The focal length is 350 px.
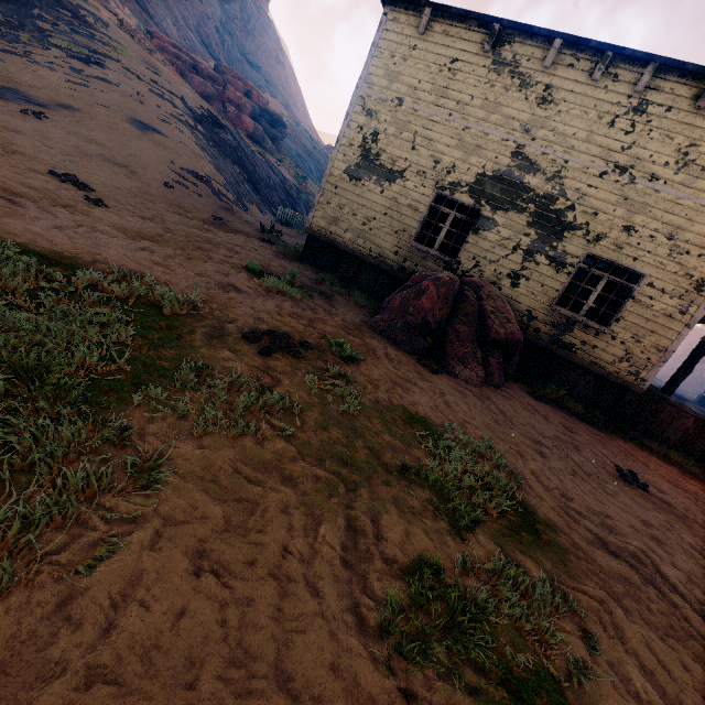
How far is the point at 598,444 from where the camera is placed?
6.32 m

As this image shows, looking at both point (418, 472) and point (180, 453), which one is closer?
point (180, 453)

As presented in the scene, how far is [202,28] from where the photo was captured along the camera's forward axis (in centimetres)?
4559

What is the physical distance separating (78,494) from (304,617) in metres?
1.20

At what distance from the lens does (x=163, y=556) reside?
5.16ft

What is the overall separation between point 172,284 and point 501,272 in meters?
7.80

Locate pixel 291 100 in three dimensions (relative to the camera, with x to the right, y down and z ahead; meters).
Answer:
(-11.93, -49.14, 68.81)

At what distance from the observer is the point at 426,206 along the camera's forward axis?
963cm

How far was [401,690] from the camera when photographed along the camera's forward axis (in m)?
1.49

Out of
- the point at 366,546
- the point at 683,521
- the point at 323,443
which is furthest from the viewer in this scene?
the point at 683,521

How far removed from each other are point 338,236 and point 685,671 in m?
10.5

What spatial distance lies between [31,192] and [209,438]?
6.23 m

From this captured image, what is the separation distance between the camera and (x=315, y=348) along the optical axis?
15.6ft

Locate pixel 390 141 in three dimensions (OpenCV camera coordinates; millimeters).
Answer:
(1050, -5830, 9742)

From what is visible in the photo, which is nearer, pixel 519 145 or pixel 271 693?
pixel 271 693

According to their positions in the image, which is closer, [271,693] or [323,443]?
[271,693]

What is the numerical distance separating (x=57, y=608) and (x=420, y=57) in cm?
1196

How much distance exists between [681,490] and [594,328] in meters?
3.95

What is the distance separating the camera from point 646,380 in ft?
27.3

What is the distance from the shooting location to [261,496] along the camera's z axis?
2104 millimetres

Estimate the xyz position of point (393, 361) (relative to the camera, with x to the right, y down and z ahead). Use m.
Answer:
(0.67, 0.15, 5.72)

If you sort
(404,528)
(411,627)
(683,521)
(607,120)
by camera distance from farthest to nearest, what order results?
(607,120) > (683,521) > (404,528) > (411,627)

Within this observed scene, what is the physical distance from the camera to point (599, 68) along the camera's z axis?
7730mm
